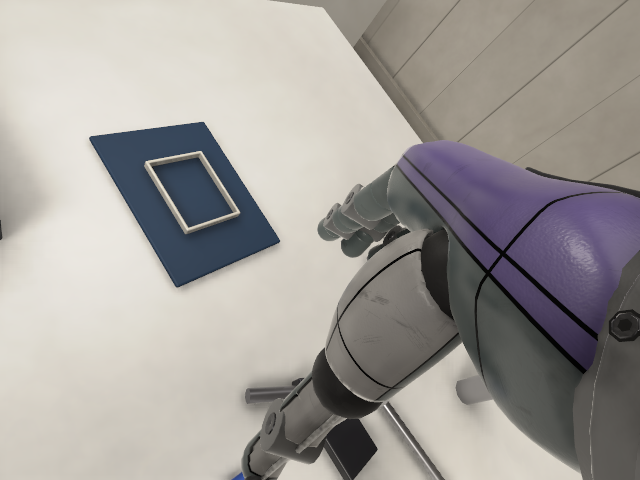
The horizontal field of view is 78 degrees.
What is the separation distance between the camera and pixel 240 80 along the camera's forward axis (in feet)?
1.663

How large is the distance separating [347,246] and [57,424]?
21.6 cm

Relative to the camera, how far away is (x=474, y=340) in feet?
0.238

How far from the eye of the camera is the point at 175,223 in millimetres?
355

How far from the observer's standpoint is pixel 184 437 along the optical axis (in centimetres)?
28.4

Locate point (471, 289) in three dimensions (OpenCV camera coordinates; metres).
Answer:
(0.027, 0.009, 0.071)

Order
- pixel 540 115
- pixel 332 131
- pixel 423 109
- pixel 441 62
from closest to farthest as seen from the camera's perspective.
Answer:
pixel 332 131, pixel 540 115, pixel 441 62, pixel 423 109

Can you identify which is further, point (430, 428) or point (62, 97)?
point (430, 428)

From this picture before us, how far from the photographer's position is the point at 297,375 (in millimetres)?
354

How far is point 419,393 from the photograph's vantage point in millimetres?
418

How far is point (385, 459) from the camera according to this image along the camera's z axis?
14.19 inches

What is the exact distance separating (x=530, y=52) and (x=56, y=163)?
2.333 meters

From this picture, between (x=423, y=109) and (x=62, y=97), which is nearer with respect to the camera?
(x=62, y=97)

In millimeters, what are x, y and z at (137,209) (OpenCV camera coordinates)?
(-158, -26, 342)

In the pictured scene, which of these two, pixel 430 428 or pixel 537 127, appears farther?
pixel 537 127

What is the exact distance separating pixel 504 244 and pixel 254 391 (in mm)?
286

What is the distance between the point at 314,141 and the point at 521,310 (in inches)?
19.29

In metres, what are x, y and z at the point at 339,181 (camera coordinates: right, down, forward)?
(0.026, -0.077, 0.516)

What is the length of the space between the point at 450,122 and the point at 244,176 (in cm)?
227.5

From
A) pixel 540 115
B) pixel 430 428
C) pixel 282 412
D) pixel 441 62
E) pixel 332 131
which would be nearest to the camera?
pixel 282 412

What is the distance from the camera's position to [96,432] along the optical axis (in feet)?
0.848

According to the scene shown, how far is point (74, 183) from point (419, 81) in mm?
2483

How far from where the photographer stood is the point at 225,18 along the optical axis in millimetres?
554
